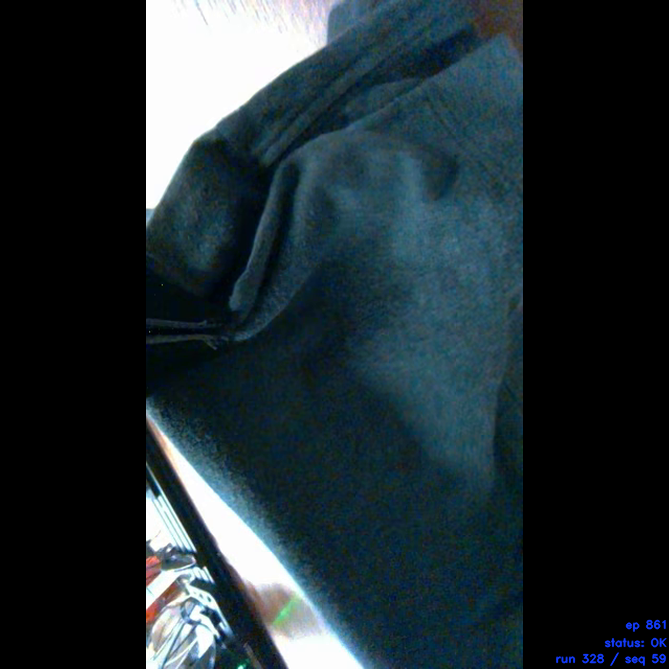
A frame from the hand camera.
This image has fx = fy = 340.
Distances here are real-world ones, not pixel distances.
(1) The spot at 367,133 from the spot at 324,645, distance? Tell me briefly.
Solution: Around 45.6 centimeters, point to point.
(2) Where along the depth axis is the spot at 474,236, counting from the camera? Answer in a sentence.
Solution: I'd say 13.9 centimeters.
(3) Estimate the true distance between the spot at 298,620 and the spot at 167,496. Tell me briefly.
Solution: About 20.0 centimeters apart.
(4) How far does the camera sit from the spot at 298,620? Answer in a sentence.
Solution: That's 36.2 centimeters.
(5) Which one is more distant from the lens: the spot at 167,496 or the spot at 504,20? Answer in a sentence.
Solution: The spot at 167,496 sits farther back.
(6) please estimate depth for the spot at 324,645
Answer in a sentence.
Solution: The depth is 34.8 centimeters.
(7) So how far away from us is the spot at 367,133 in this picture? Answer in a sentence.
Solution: The spot at 367,133 sits about 13.8 centimeters away.
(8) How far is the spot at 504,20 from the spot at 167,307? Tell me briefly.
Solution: roughly 15.3 centimeters
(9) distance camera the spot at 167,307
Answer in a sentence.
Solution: The spot at 167,307 sits about 6.1 centimeters away.
